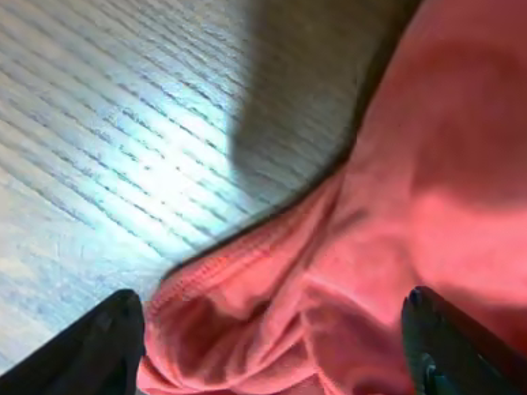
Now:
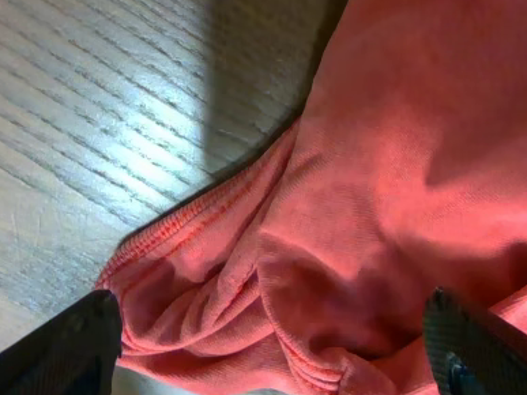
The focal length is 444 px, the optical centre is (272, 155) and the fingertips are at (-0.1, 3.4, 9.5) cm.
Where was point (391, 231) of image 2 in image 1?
[431, 279]
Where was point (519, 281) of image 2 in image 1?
out of view
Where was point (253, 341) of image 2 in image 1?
[294, 382]
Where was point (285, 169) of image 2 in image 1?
[329, 219]
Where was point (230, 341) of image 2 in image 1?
[272, 381]
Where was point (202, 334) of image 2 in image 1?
[245, 374]
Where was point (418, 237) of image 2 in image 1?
[458, 285]
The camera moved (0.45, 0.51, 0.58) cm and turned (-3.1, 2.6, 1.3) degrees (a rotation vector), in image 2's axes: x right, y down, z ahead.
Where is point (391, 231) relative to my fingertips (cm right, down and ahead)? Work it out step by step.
Match in image 1: (431, 279)
Lens distortion: small, but there's too little parallax to triangulate reliably
Estimated depth ~ 12.4 cm
Right of the camera = (x - centre x) * depth / focal length = (391 - 272) * 12.4 / 444 = 3.3 cm
Down from the camera = (y - centre y) * depth / focal length = (231 - 155) * 12.4 / 444 = 2.1 cm
Offset = (right, down, depth) - fingertips = (3.3, 2.1, 12.4) - (-0.1, 3.4, 9.5) = (3.4, -1.3, 2.9) cm
Between the fingers? no
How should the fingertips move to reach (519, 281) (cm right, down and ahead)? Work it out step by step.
Match in image 1: out of view, so can't triangulate
Estimated depth ~ 12.8 cm
Right of the camera = (x - centre x) * depth / focal length = (519 - 272) * 12.8 / 444 = 7.1 cm
Down from the camera = (y - centre y) * depth / focal length = (281 - 155) * 12.8 / 444 = 3.6 cm
Offset = (right, down, depth) - fingertips = (7.1, 3.6, 12.8) - (-0.1, 3.4, 9.5) = (7.2, 0.2, 3.3) cm
Between the fingers? no
